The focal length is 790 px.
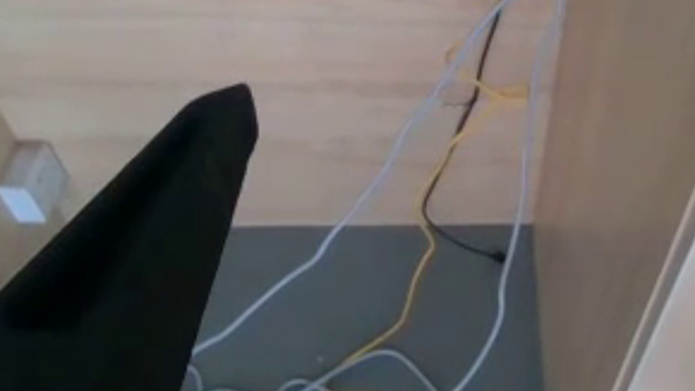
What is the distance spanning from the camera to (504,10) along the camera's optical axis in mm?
898

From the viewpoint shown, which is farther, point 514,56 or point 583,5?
point 514,56

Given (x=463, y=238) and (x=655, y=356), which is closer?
(x=655, y=356)

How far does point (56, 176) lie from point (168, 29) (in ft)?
1.08

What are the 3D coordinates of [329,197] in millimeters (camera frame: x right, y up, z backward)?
(-22, -4, -1230)

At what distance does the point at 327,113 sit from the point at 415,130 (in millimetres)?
121

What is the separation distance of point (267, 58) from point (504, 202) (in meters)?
0.42

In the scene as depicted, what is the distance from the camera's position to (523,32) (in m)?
0.92

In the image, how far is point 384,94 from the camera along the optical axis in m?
1.04

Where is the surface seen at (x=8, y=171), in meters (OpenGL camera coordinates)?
(-0.443, 0.035, -1.170)

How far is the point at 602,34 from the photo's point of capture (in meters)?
0.68

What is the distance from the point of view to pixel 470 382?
43.66 inches

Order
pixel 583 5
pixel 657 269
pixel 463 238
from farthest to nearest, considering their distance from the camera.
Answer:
pixel 463 238 > pixel 583 5 > pixel 657 269

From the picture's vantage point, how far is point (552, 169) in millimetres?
986

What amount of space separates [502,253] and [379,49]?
0.40m

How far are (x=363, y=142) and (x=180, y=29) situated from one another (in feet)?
0.92

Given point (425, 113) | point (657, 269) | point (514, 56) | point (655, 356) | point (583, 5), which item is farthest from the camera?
point (425, 113)

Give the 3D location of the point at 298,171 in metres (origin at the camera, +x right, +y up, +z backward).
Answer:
(-0.066, 0.034, -1.192)

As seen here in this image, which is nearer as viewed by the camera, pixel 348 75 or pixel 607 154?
pixel 607 154

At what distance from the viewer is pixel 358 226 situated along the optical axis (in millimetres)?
1267

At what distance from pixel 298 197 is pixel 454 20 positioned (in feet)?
1.39

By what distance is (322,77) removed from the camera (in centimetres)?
103.5

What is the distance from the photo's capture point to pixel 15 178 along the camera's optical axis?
1161 mm
